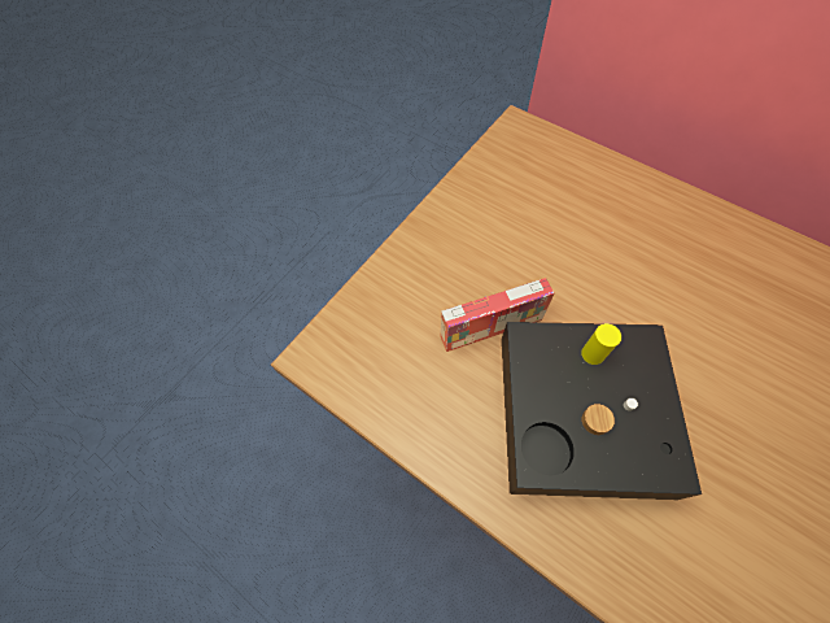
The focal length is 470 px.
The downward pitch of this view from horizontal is 62 deg.
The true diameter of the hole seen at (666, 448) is 1.2 cm.
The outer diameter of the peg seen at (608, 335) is 2.5 cm.
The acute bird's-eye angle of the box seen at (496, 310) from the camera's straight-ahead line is 74 deg.
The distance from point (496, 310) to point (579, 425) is 14.8 cm.
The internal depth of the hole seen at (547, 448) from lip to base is 1.6 cm.
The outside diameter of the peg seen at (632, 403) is 1.1 cm.
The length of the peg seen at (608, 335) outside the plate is 5.1 cm.
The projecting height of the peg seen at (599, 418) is 1.2 cm.
